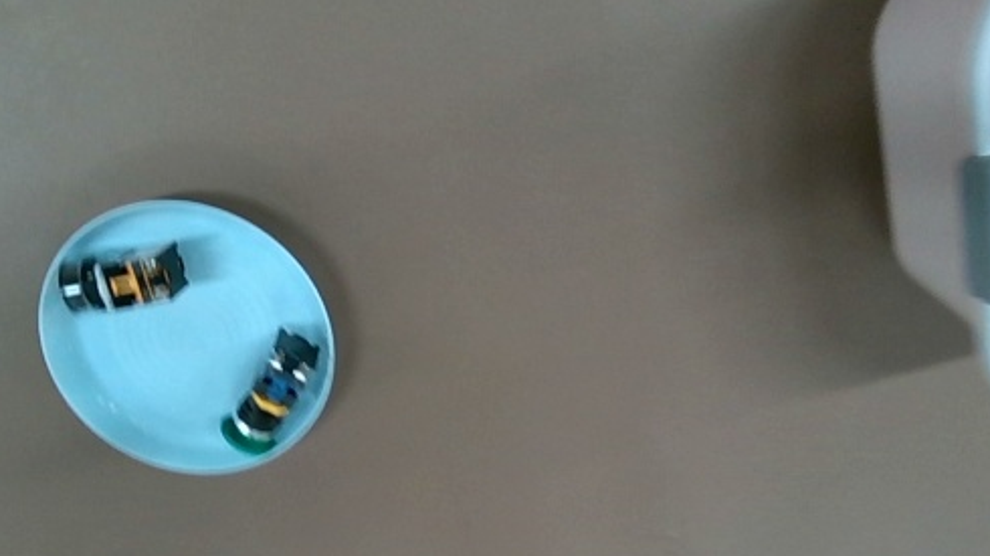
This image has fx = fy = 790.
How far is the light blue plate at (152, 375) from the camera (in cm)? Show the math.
True size: about 18.7 cm
Edges: (41, 337), (332, 337)
Apparent size = 332 - 41 = 291 px
Depth = focal length * true size / apparent size = 790 * 18.7 / 291 = 50.8 cm
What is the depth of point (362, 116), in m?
0.451
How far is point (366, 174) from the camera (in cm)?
46.5
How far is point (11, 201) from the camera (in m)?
0.475
